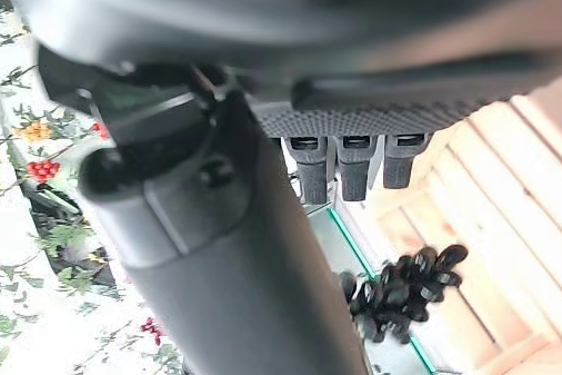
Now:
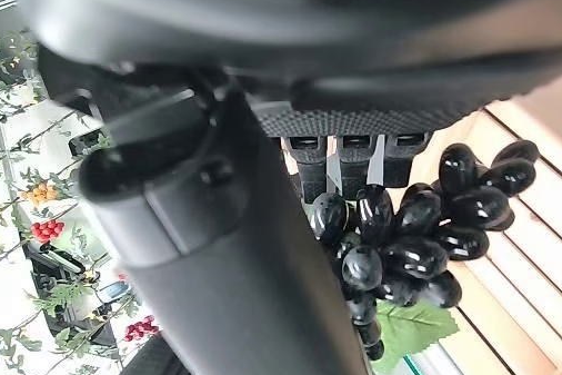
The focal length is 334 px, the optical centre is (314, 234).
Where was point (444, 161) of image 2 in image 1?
moved
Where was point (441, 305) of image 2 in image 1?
moved
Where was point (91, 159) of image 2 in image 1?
on the gripper
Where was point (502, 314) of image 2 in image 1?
[487, 280]
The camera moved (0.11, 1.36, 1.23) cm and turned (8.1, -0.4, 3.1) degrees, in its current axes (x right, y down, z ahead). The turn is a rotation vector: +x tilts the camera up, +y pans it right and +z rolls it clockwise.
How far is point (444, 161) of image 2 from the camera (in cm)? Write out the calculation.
Match in image 1: it moved, so can't triangulate
Depth ≈ 15.5 cm
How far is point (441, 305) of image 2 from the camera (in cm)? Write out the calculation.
Match in image 1: it moved, so can't triangulate
Depth ≈ 15.1 cm
